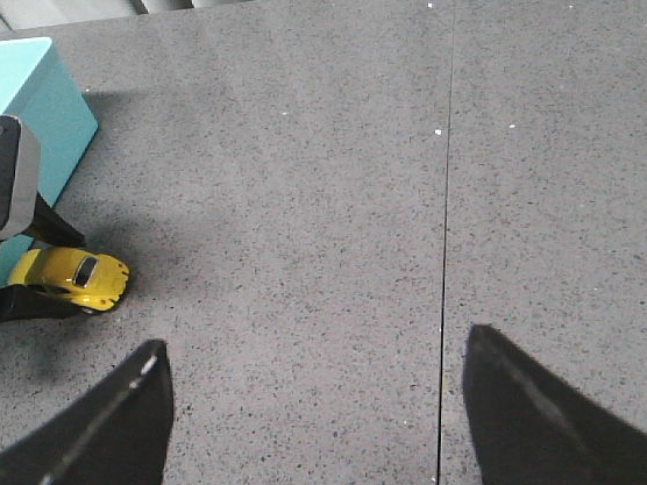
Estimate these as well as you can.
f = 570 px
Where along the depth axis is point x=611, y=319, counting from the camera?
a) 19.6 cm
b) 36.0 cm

b

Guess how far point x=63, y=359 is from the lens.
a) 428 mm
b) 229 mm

a

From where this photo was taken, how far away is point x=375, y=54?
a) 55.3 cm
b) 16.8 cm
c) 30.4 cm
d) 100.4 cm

a

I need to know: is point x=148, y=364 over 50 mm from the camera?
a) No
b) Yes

b

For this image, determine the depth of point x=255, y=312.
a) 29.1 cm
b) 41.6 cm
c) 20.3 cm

b

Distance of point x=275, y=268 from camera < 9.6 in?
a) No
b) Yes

a

